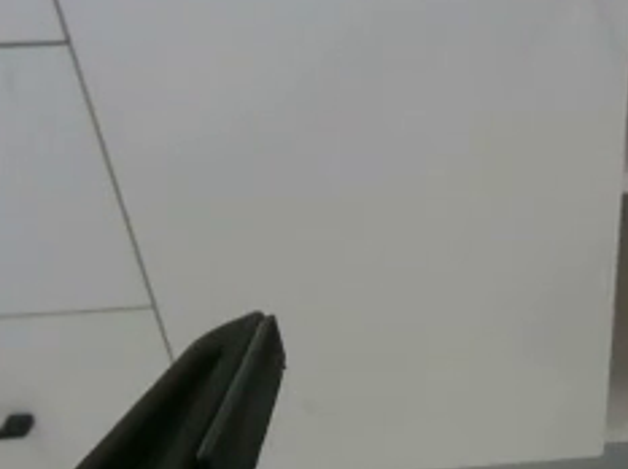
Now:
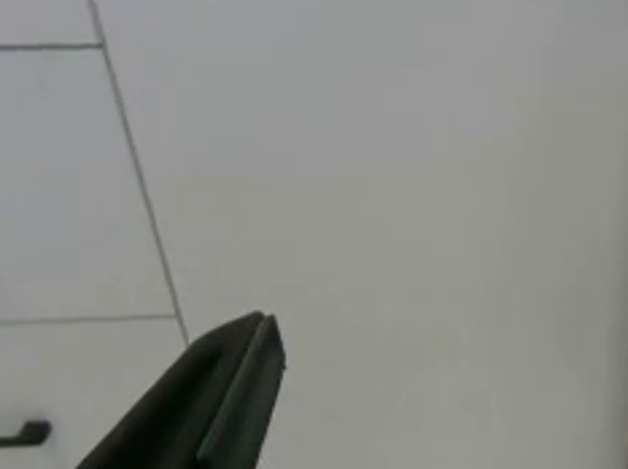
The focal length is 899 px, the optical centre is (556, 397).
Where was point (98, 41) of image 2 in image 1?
[64, 38]
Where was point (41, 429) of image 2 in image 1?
[24, 422]
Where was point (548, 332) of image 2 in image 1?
[518, 317]
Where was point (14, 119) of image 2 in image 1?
out of view
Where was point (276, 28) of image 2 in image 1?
[237, 21]
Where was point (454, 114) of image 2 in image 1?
[416, 103]
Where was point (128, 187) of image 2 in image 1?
[99, 181]
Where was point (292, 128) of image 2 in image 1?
[257, 119]
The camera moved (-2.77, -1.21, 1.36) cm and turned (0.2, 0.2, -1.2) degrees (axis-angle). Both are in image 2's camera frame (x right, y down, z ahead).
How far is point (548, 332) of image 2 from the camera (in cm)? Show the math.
Match in image 1: (518, 317)
Lens distortion: small
Corrected for the turn = (518, 317) rotated by (-0.2, -0.2, 1.2) degrees = (517, 319)
Disparity in x = 517 - 548 = -31 px
Pixels from centre = 517 - 556 = -39 px
Depth = (focal length * move right - pixels from centre * move ahead) / disparity = (899 * (-2.77) - (-39) * 1.36) / (-31) = (-2490.23 - (-53.04)) / (-31) = -2437.19 / (-31) = 78.6 cm
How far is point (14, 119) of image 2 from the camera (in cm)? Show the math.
Match in image 1: out of view, so can't triangulate
Depth by eye ≈ 62.1 cm
